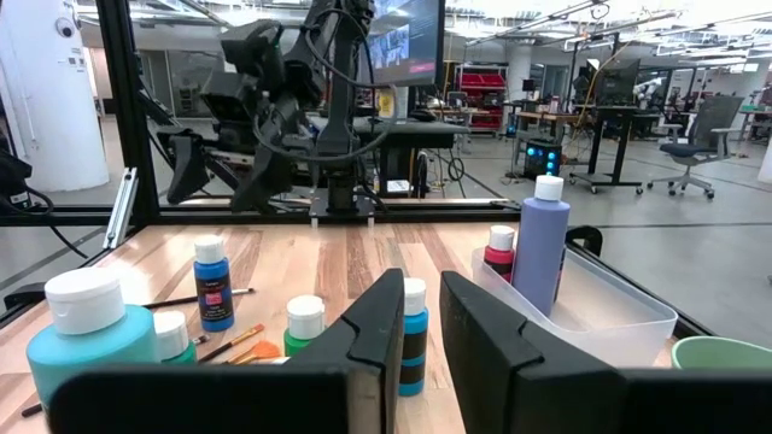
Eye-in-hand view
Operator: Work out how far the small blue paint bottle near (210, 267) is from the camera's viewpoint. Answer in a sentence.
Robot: The small blue paint bottle near (210, 267) is at a depth of 0.402 m.
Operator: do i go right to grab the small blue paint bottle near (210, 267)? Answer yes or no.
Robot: No.
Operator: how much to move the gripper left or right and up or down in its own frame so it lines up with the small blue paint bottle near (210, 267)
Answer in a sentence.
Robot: To center the small blue paint bottle near (210, 267) on the tool axis, the gripper moves 0.191 m to the left and 0.132 m down.
